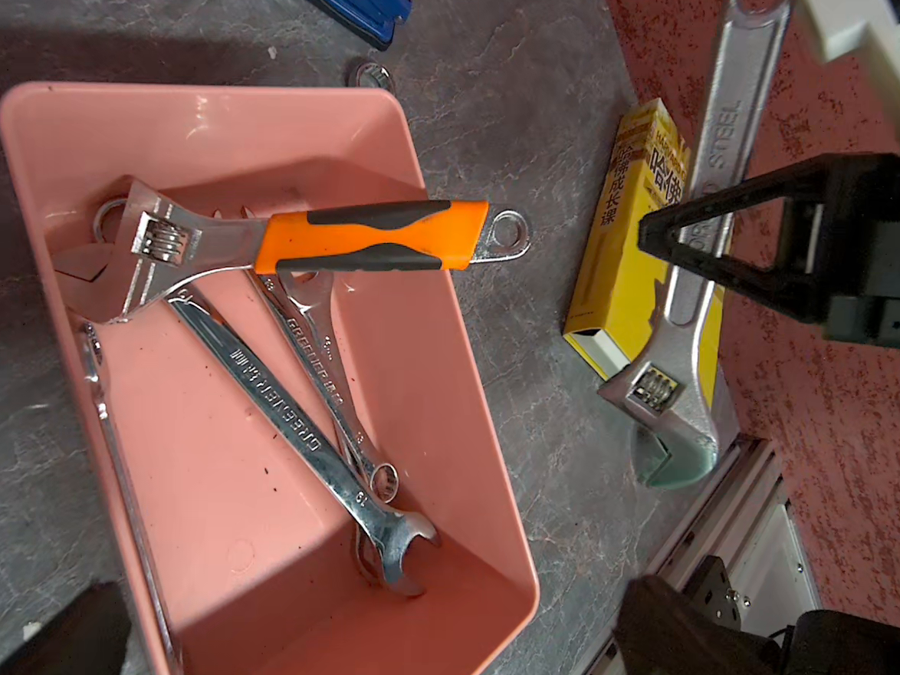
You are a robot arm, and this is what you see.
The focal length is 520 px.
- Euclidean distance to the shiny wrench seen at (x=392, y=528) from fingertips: 7 in
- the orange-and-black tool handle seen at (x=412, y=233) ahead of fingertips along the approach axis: 6 in
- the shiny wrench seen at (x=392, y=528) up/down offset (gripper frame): 5 in down
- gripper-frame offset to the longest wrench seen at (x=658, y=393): 6 in right, then 3 in down, then 7 in forward
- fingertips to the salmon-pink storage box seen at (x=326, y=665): 7 in
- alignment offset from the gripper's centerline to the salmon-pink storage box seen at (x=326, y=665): 1 in left, then 6 in down
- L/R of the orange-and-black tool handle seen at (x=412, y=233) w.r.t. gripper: right
